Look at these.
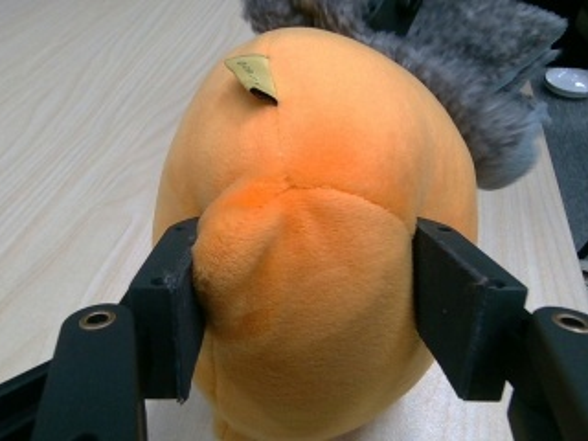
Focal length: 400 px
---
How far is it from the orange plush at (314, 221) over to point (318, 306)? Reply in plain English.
roughly 1.6 centimeters
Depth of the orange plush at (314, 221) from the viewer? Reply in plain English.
Roughly 7.6 centimeters.
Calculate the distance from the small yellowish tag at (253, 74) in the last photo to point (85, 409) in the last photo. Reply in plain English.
It comes to 6.8 centimeters.
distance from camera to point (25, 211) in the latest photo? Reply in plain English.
I'd estimate 23.1 centimeters.
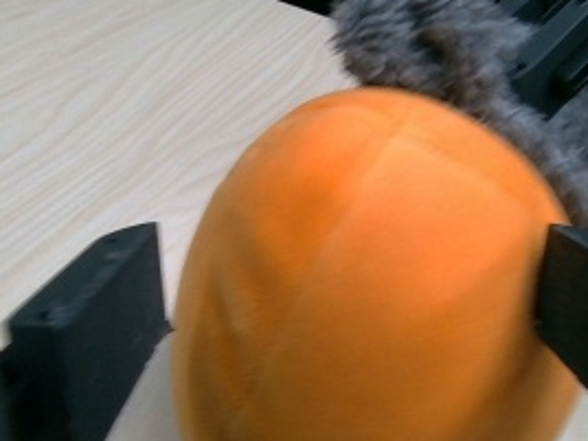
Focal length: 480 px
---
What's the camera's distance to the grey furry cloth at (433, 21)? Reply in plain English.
Around 11.8 centimeters.
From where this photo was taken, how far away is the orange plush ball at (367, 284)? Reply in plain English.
Around 9.4 centimeters.
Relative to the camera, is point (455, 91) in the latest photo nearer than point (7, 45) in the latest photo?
yes
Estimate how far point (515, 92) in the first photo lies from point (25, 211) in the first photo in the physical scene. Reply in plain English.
roughly 26.3 centimeters
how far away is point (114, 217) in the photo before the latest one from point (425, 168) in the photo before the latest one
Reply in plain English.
The distance is about 18.9 centimeters.
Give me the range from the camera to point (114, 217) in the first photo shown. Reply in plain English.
22.6 centimeters, roughly.
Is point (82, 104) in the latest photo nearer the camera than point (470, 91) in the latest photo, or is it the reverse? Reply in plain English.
Point (470, 91) in the latest photo is closer.
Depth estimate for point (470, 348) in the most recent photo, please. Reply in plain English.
Approximately 9.6 centimeters.
